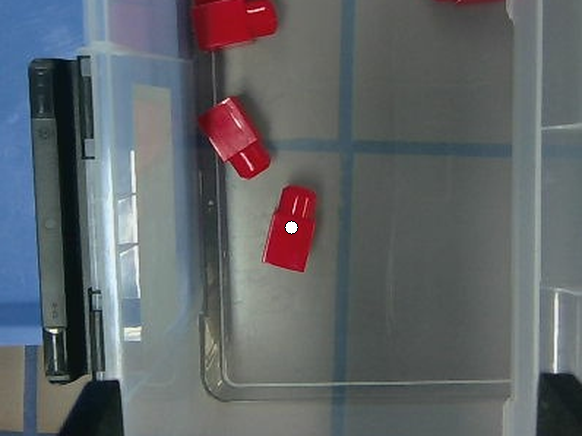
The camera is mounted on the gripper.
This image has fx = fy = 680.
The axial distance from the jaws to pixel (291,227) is 31 cm.
